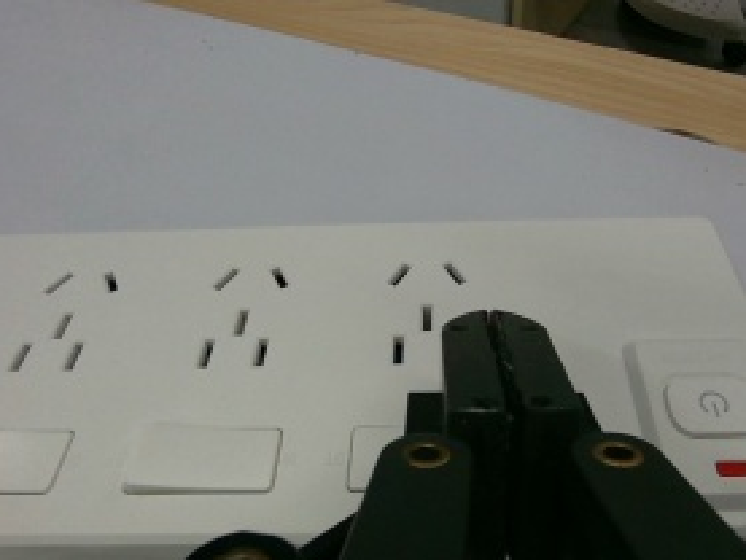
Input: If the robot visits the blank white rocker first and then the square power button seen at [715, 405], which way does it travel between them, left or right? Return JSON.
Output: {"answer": "right"}
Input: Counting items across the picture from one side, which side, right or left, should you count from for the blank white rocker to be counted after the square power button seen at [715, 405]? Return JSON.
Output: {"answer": "right"}
